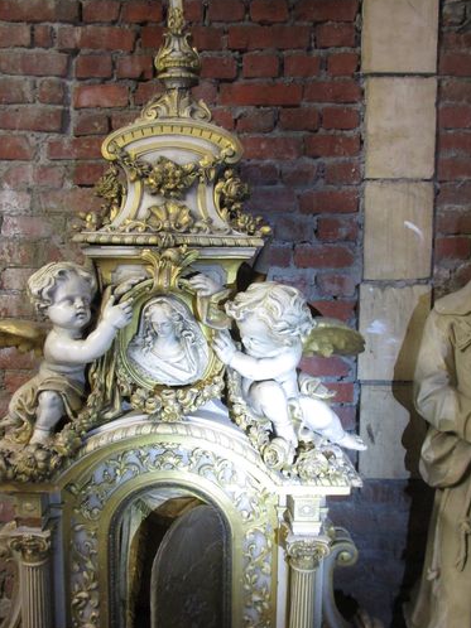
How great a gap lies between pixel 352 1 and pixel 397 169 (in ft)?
1.95

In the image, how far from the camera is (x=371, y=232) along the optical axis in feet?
8.02

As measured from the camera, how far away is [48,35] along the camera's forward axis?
7.77 ft

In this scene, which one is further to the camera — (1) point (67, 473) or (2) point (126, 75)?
(2) point (126, 75)

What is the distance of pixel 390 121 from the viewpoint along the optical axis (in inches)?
94.8

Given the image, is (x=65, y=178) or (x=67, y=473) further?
(x=65, y=178)

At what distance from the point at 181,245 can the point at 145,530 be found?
2.86 ft

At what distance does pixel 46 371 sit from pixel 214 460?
0.53 m

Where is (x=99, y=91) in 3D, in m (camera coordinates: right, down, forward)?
(-0.48, -0.79, 2.41)

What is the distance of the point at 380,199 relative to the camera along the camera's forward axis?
7.99 feet

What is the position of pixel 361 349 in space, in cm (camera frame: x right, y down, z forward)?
(37, 11, 206)

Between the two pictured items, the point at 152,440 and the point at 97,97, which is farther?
the point at 97,97

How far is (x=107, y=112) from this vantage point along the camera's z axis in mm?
2420

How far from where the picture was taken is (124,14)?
2.37 metres

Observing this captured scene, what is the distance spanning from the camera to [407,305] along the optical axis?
2.46 meters

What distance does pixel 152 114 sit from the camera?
1845 millimetres

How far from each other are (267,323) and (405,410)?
0.96 metres

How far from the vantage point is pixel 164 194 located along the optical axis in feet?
6.14

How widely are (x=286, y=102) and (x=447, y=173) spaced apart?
24.3 inches

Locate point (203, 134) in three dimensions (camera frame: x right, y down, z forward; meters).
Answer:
(-0.09, -0.48, 1.85)

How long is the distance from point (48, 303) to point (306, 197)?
3.44ft
